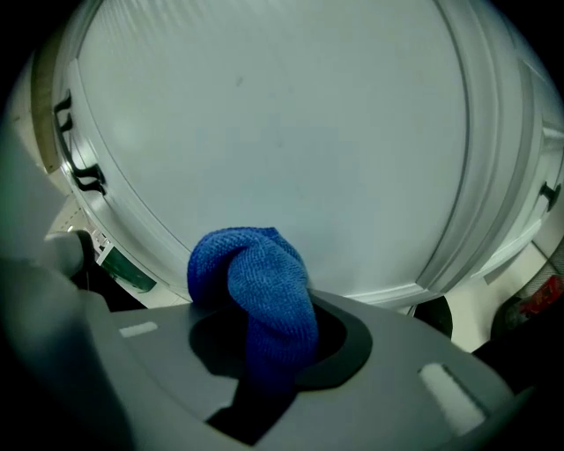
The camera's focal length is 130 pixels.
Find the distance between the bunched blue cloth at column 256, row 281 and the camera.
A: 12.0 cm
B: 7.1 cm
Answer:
B
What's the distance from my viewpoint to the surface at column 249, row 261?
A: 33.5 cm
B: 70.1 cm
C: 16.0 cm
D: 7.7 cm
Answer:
D
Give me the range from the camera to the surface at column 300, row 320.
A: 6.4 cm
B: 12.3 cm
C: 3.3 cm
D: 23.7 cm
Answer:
A
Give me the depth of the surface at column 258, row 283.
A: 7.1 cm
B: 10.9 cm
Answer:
A
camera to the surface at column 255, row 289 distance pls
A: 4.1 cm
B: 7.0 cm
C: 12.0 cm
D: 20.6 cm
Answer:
B
